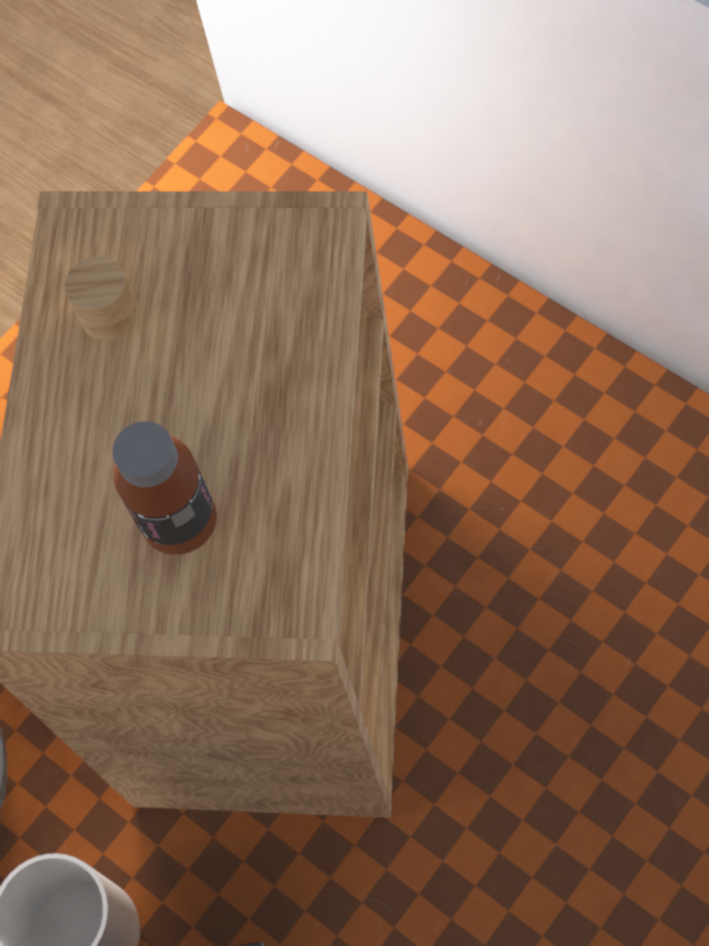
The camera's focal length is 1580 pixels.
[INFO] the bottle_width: 1.6 inches.
